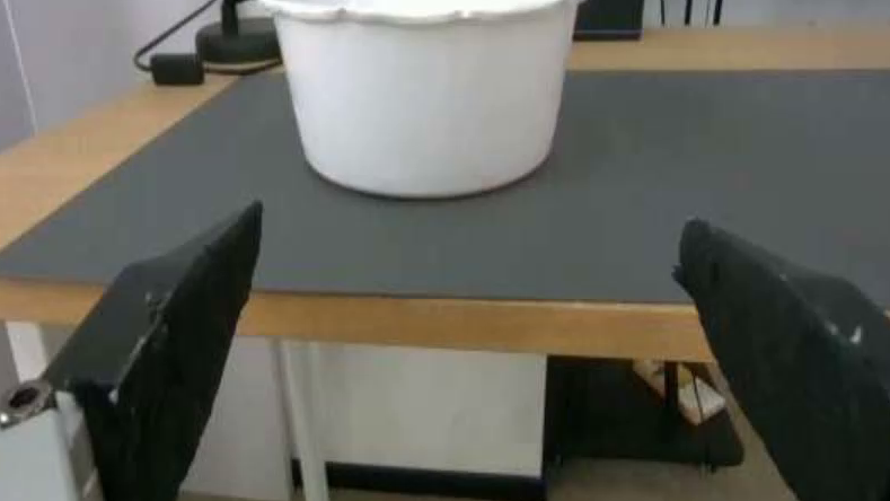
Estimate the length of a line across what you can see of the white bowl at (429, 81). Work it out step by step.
Actual size ≈ 18.6 cm
Edges: (290, 81), (562, 81)
Apparent size = 562 - 290 = 272 px
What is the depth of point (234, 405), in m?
1.163
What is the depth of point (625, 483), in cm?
122.5
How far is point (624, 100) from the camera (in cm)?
52.5
